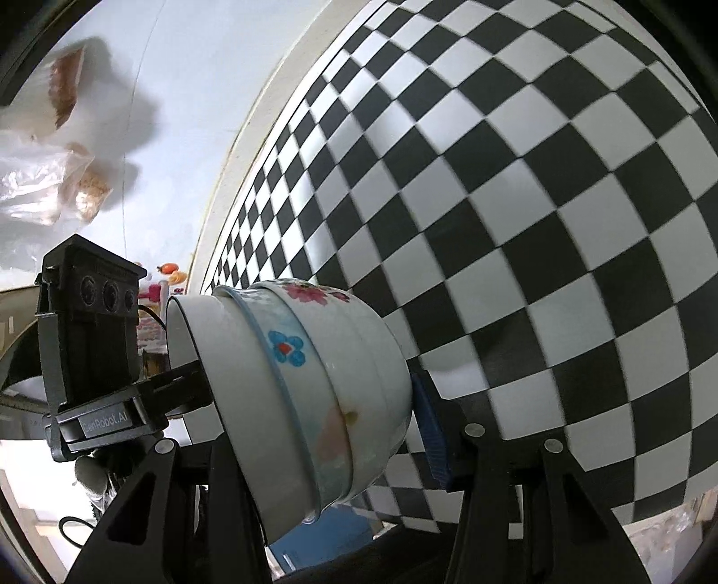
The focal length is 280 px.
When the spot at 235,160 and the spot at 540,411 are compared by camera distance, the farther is the spot at 235,160.
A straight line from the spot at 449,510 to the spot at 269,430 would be 17.5 centimeters long.
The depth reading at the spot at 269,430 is 7.0 centimeters.
